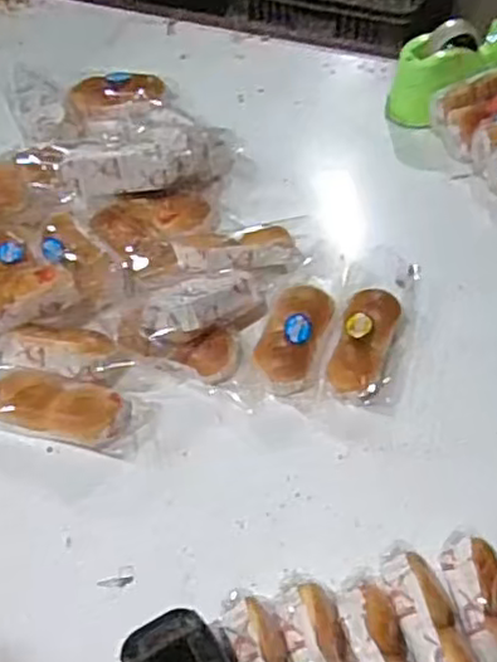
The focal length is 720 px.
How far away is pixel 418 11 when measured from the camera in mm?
1404

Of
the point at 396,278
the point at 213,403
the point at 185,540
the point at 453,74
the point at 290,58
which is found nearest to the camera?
the point at 185,540

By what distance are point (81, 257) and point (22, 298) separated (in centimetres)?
9.2

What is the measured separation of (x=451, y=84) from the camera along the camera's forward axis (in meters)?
1.045

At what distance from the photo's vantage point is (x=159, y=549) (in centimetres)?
67.7

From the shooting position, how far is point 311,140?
1.104m

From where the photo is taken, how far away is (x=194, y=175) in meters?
0.972

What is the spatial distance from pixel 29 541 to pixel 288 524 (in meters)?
0.247

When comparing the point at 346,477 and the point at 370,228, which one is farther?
the point at 370,228

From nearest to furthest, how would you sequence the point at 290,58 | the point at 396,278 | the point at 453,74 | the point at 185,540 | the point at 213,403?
the point at 185,540, the point at 213,403, the point at 396,278, the point at 453,74, the point at 290,58

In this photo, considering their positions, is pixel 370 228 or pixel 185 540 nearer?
pixel 185 540

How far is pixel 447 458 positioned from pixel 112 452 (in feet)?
1.120

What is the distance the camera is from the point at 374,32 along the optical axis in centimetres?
144.9

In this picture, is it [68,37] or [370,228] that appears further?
[68,37]

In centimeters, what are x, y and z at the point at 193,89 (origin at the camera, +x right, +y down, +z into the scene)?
(-8.5, -37.3, 116.0)

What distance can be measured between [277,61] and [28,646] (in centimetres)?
95.0

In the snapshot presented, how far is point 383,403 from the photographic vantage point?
0.760m

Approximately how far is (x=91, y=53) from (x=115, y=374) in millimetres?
672

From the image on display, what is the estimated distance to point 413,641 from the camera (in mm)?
556

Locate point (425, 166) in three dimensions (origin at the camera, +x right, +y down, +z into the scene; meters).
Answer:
(0.249, -0.229, 1.021)

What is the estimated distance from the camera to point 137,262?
853 millimetres

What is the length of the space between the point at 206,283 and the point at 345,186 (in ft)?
1.078

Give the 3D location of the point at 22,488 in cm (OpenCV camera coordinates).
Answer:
(-22.5, 15.7, 72.1)
